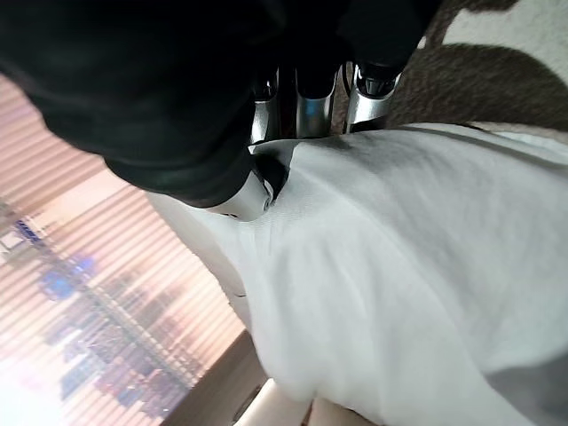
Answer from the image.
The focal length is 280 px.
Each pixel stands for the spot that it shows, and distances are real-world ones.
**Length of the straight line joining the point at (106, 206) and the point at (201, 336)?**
63.2 cm

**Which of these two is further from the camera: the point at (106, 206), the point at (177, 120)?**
The point at (106, 206)

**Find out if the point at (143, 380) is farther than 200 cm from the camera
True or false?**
False

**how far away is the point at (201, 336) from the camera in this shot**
117.0 cm

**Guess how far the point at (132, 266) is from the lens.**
107.5 cm

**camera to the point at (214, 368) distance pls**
112.2 cm

